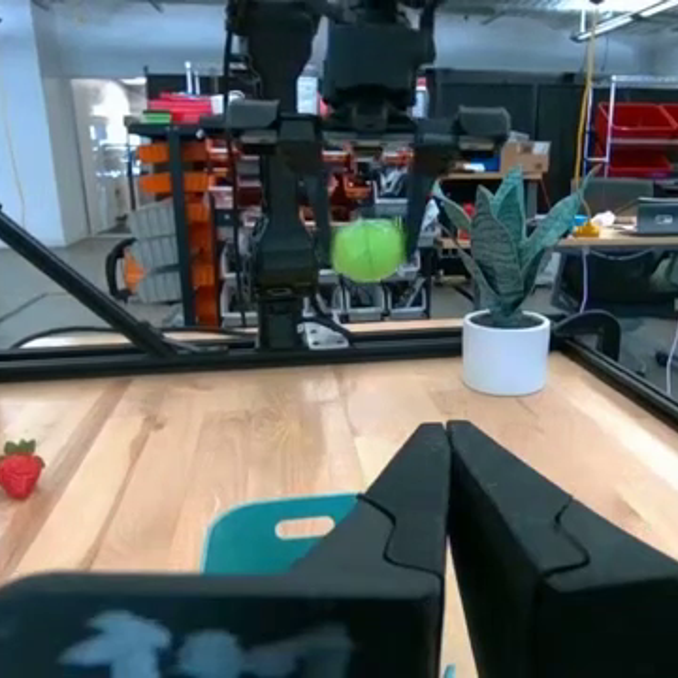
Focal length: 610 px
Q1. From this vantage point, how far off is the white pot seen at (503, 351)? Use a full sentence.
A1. In camera coordinates, the white pot seen at (503, 351) has a depth of 25.5 in.

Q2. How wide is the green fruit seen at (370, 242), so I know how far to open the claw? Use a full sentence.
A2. The estimated width of the green fruit seen at (370, 242) is 1.9 in.

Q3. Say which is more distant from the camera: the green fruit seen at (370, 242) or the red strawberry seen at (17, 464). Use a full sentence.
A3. Of the green fruit seen at (370, 242) and the red strawberry seen at (17, 464), the more remote from the camera is the red strawberry.

